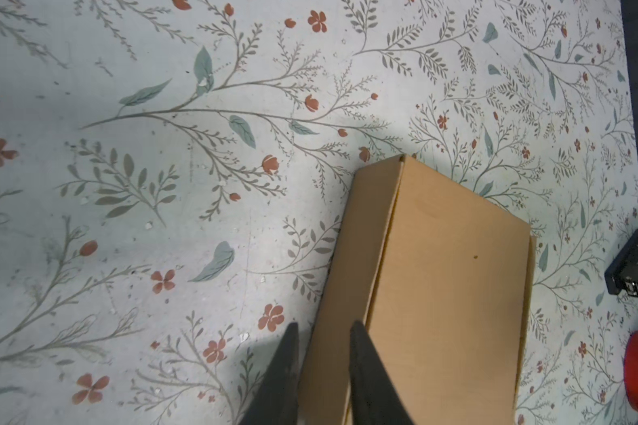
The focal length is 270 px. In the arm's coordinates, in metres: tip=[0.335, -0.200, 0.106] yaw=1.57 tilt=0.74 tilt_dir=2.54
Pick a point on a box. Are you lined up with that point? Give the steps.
Box: at (448, 288)
Going straight down, the gripper lands at: (260, 282)
Offset right in the picture ≈ 0.101 m
Offset up in the picture ≈ -0.002 m
Picture right, in the arm's axes = (cos(yaw), sin(yaw)) = (cos(1.57), sin(1.57)) = (0.001, 1.000)
Picture up, in the arm's axes = (-sin(yaw), cos(yaw)) = (-1.000, 0.001)
Move = offset right × picture right + offset up × picture up = 0.101 × (0.001, 1.000) + (-0.002) × (-1.000, 0.001) = (0.002, 0.101) m
New position = tip + move = (0.335, -0.200) + (0.002, 0.101) = (0.337, -0.099) m
Length of the move = √(0.002² + 0.101²) = 0.101 m
Lined up (within 0.02 m)? 0.101 ≥ 0.02, so no
